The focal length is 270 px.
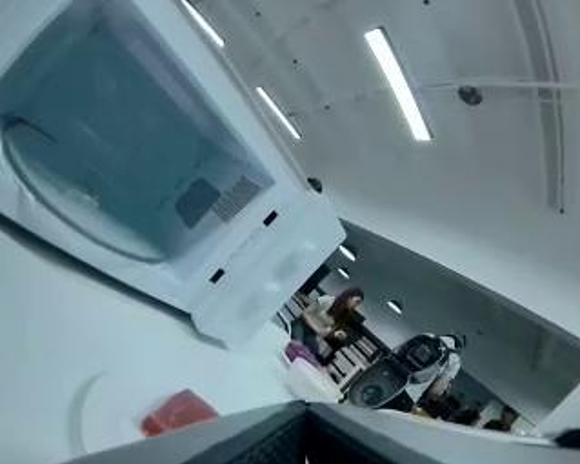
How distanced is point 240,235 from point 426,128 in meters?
2.735

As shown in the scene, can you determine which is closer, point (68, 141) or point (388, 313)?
point (68, 141)

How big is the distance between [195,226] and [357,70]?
408.6 cm

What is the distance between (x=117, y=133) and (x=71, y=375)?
390 mm

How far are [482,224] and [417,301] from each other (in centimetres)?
239.5

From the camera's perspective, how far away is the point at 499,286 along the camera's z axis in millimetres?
2210

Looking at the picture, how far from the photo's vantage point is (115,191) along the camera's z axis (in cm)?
44.1

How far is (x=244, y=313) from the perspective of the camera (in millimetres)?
360

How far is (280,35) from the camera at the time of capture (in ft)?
13.800

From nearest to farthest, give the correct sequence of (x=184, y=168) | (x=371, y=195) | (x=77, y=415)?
(x=77, y=415) → (x=184, y=168) → (x=371, y=195)

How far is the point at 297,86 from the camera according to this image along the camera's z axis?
16.361ft

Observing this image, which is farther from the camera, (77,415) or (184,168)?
(184,168)

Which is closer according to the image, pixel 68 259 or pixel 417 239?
pixel 68 259

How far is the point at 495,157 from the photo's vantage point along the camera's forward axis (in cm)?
265.5

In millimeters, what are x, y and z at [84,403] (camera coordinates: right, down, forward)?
(-140, 110, 139)

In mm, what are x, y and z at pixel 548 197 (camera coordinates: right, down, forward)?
(2806, -458, 2309)

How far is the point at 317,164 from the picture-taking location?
5.726 m

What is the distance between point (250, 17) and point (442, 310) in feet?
20.574

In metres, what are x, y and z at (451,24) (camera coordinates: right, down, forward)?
(1.503, -2.043, 2.090)

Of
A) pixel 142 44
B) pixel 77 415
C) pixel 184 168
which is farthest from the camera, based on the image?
pixel 184 168

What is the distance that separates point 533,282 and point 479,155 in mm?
1635

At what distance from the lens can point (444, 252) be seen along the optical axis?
2.841 meters

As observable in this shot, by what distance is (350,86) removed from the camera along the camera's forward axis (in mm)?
3957
